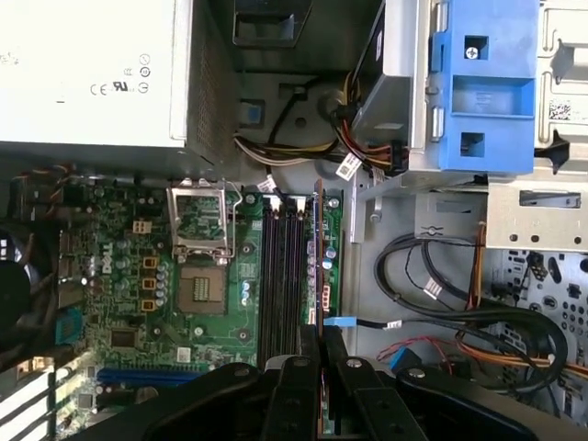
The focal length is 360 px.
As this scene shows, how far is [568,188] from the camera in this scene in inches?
6.63

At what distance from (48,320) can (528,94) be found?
1.062 feet

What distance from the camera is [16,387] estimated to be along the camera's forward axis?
27.4 centimetres

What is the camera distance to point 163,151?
0.182 metres

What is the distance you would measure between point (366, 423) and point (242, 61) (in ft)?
0.948

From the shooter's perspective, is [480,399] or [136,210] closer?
[480,399]

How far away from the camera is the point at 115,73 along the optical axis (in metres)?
0.171

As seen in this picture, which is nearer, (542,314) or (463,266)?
(542,314)

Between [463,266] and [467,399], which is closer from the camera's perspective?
[467,399]

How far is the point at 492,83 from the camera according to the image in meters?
0.162

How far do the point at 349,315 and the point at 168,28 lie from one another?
25.6 cm

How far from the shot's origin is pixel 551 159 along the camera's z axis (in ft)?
0.552

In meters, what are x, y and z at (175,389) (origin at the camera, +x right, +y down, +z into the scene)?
(-0.032, 0.044, 0.095)

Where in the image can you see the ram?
[319,262]

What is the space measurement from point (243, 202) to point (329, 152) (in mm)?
85

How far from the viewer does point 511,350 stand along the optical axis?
0.249 metres

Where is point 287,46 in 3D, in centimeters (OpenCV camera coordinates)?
(-0.4, -8.5, 17.2)

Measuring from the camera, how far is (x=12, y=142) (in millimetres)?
176
